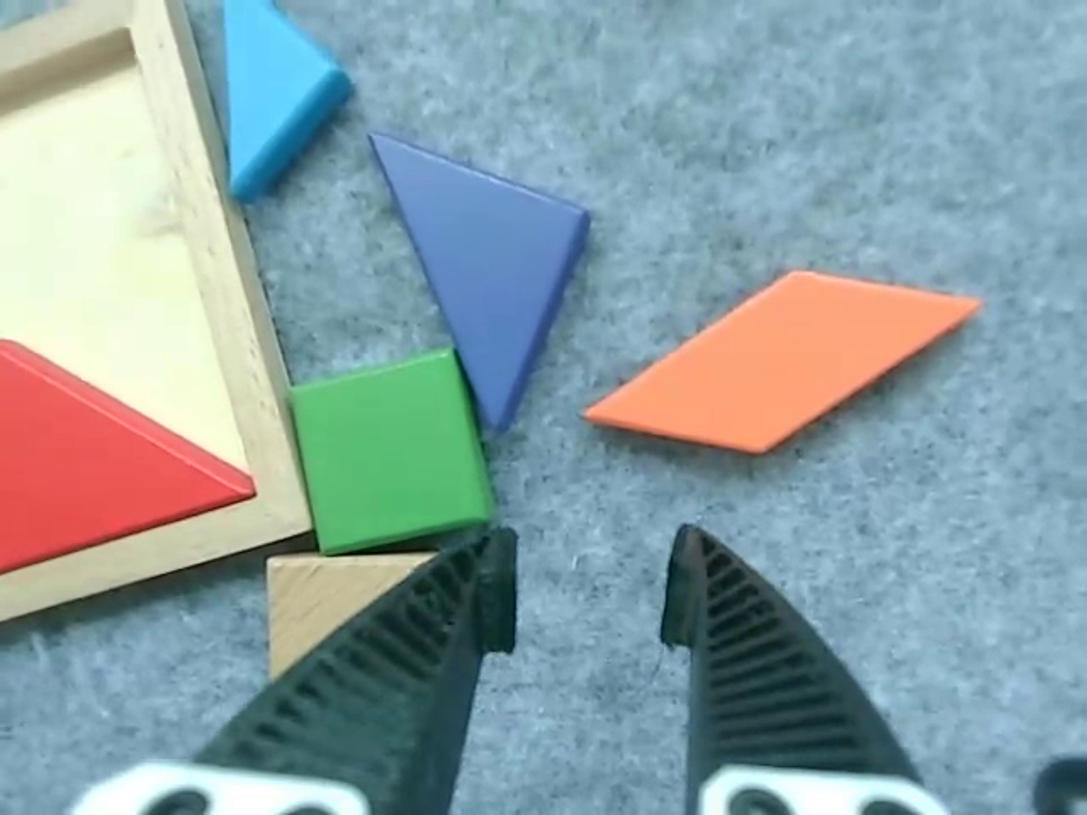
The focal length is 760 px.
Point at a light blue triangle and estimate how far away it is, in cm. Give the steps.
Pixel: (270, 85)
Endpoints: (227, 100), (348, 96)
Apparent size = √((348 - 227)² + (100 - 96)²) = 121 px
Physical size ≈ 2.5 cm
Distance = focal length × physical size / apparent size = 760 × 2.5 / 121 = 15.7 cm
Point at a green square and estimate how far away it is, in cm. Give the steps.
Pixel: (388, 450)
Endpoints: (305, 471), (479, 431)
Apparent size = √((479 - 305)² + (471 - 431)²) = 179 px
Physical size ≈ 3.7 cm
Distance = focal length × physical size / apparent size = 760 × 3.7 / 179 = 15.7 cm
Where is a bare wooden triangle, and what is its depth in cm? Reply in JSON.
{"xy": [332, 605], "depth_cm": 15.7}
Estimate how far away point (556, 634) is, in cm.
16.3
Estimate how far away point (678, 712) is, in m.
0.160
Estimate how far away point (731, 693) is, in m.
0.090
